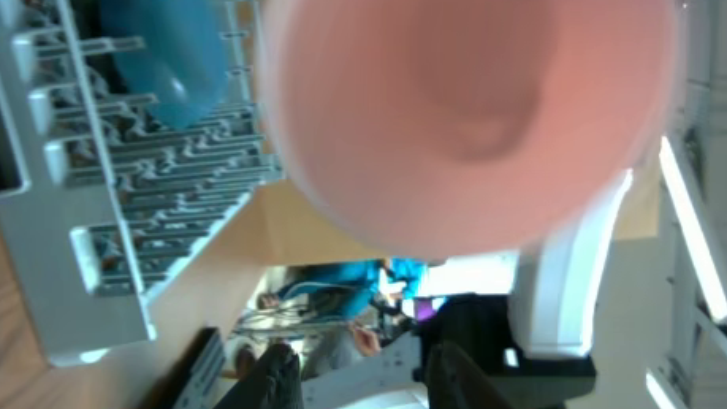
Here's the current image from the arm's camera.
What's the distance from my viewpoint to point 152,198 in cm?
60.9 centimetres
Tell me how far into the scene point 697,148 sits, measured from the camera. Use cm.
327.6 centimetres
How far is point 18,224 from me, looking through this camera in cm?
40.4 centimetres
